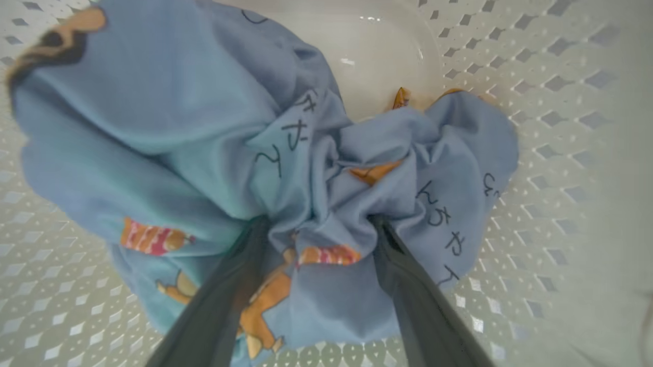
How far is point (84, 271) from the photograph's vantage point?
15.8 cm

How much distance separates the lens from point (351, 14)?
13.8 centimetres

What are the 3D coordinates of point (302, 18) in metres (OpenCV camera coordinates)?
(-0.014, -0.090, 0.140)

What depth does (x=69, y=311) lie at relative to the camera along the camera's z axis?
0.142m

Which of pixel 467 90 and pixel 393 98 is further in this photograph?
pixel 393 98

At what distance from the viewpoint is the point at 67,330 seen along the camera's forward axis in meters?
0.136

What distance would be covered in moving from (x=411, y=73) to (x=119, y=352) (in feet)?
0.758

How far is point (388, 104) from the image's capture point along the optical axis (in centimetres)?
15.0

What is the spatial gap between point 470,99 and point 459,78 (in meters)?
0.013

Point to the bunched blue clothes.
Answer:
[152, 127]

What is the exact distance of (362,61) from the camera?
15.0 centimetres

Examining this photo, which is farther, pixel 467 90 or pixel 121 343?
pixel 121 343

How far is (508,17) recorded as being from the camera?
0.083m

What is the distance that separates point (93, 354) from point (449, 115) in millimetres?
230

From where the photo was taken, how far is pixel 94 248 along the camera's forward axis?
6.54 inches

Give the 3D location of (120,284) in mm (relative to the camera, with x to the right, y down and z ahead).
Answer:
(-142, 72, 168)
